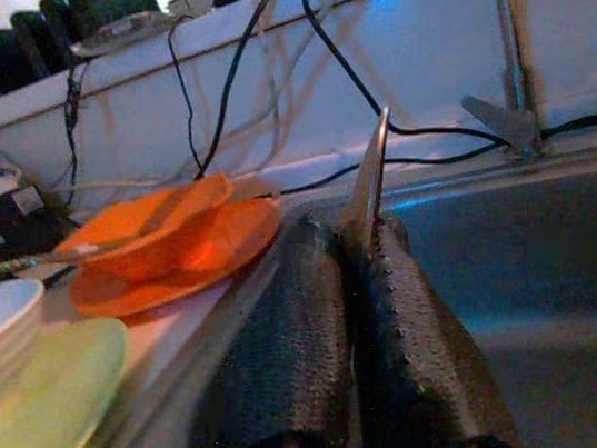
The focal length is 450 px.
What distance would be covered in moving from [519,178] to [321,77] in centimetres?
24.5

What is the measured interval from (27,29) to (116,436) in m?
0.644

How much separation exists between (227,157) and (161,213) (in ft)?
0.396

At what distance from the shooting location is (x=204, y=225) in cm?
43.1

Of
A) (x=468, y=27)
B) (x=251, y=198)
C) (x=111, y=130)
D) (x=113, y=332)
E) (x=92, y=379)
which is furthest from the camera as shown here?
(x=111, y=130)

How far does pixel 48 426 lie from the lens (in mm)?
276

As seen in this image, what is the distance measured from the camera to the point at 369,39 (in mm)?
471

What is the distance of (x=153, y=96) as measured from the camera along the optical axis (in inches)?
22.43

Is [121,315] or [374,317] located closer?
[374,317]

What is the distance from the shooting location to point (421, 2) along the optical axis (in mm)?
434

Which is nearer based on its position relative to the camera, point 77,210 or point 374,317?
point 374,317

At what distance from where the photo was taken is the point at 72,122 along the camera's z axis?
59.7cm

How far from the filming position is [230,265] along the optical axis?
410 millimetres

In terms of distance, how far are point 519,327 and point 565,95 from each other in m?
0.237

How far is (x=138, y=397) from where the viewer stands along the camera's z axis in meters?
0.287

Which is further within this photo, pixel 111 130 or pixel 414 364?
pixel 111 130

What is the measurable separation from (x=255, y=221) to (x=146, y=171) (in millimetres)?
238

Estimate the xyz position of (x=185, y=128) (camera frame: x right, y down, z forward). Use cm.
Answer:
(-14.5, -12.3, 56.7)

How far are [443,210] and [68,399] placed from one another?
1.114ft

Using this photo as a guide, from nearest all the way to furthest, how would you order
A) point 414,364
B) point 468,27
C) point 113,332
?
point 414,364 → point 113,332 → point 468,27

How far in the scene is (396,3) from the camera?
1.456ft

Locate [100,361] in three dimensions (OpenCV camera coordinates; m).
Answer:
(-0.137, 0.095, 0.317)

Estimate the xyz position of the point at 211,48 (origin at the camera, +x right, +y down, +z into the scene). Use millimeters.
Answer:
(-101, -204, 509)
